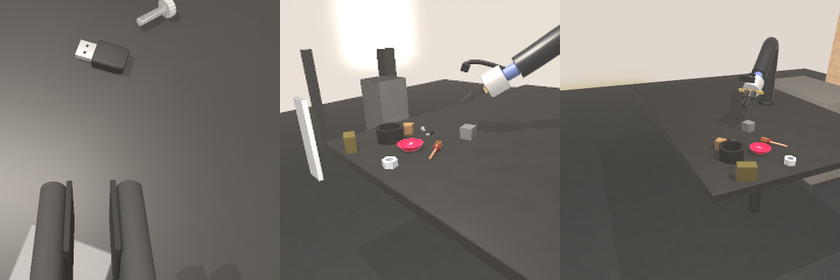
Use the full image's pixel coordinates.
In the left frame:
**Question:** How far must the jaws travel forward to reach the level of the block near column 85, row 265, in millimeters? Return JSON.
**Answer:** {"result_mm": 23}

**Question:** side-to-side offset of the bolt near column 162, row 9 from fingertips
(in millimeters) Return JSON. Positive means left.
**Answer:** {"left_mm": -51}

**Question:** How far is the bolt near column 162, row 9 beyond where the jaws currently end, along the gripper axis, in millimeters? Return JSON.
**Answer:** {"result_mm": 178}

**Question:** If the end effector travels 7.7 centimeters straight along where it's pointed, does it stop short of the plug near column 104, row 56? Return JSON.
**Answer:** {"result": true}

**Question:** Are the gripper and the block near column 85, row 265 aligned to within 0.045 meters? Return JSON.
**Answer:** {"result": false}

